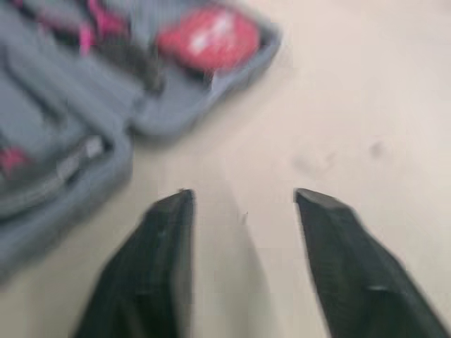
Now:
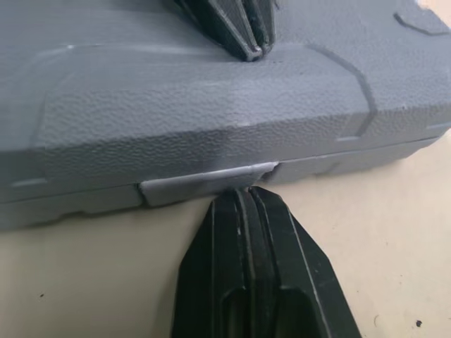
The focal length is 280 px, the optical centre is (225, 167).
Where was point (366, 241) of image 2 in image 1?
[225, 174]
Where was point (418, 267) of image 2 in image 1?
[261, 183]
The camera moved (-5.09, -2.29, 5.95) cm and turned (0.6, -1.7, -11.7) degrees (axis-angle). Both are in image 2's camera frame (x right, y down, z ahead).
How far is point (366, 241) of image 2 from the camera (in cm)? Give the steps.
In image 1: (225, 174)
Lens distortion: small
Corrected for the turn = (225, 174) rotated by (-0.6, 1.7, 11.7) degrees = (232, 178)
Disparity in x = 232 − 366 = -134 px
Pixels from centre = 232 − 225 = 7 px
Depth = (focal length × move right − pixels from centre × move ahead) / disparity = (280 × (-5.09) − 7 × 5.95) / (-134) = (-1425.2 − 41.65) / (-134) = -1466.85 / (-134) = 10.9 cm
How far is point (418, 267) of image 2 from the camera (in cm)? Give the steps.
In image 1: (261, 183)
Lens distortion: small
Corrected for the turn = (261, 183) rotated by (-0.6, 1.7, 11.7) degrees = (265, 194)
Disparity in x = 265 − 418 = -153 px
Pixels from centre = 265 − 225 = 40 px
Depth = (focal length × move right − pixels from centre × move ahead) / disparity = (280 × (-5.09) − 40 × 5.95) / (-153) = (-1425.2 − 238) / (-153) = -1663.2 / (-153) = 10.9 cm
